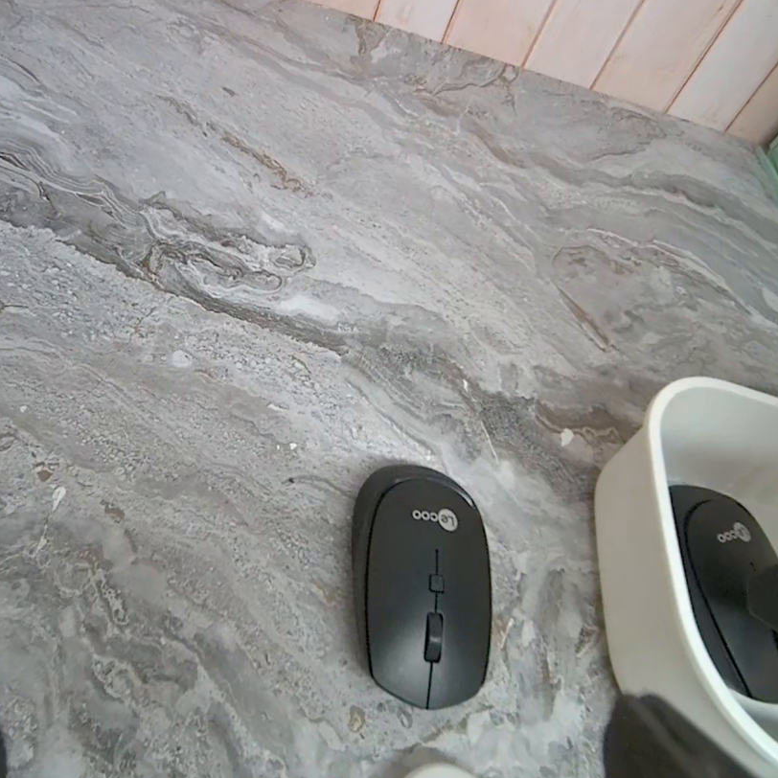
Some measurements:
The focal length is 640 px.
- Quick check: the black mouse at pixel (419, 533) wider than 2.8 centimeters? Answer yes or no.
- Yes.
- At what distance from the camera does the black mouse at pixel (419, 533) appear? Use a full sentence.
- Along the camera's viewing axis, the black mouse at pixel (419, 533) is 26.9 centimeters out.
